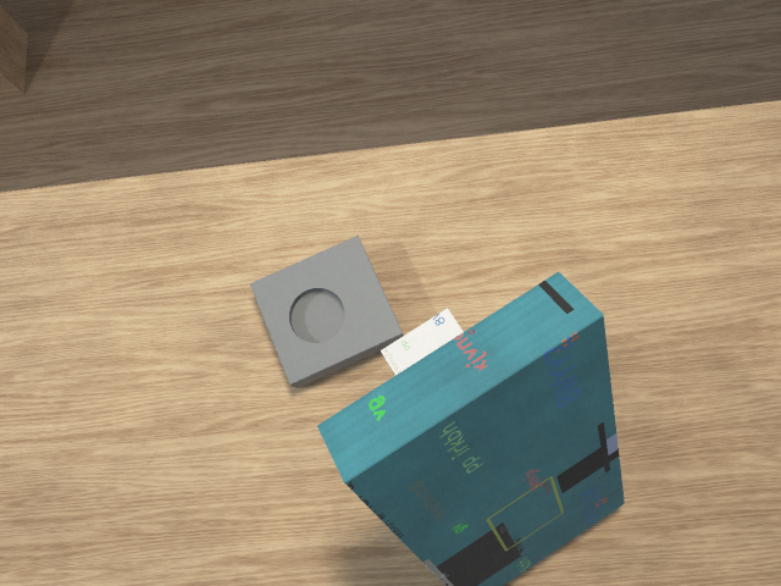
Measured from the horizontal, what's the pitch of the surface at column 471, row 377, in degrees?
28°
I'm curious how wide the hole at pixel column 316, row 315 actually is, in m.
0.042 metres
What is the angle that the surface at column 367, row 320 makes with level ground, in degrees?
0°
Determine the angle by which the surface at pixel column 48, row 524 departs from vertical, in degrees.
90°
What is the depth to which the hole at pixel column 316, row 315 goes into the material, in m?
0.008 metres
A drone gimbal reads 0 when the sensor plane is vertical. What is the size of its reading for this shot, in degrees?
75°
